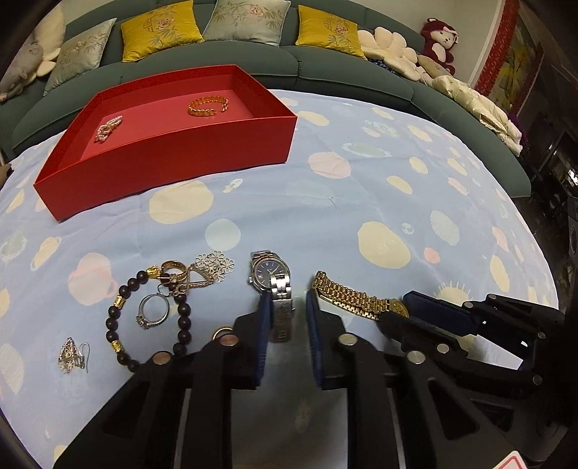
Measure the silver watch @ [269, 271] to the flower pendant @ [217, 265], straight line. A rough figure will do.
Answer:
approximately 3cm
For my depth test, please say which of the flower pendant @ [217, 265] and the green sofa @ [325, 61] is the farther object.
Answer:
the green sofa
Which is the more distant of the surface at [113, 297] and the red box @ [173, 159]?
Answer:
the red box @ [173, 159]
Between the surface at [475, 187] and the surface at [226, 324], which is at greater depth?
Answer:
the surface at [475, 187]
